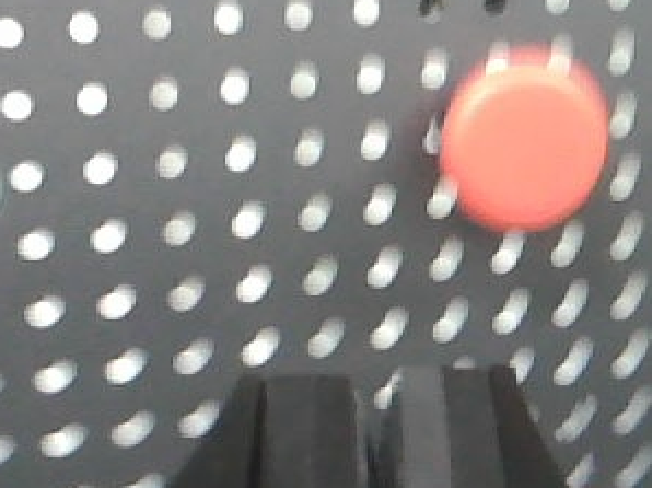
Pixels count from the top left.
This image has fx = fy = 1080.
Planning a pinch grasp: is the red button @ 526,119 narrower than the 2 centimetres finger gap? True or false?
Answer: False
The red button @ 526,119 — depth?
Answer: 24.5 centimetres
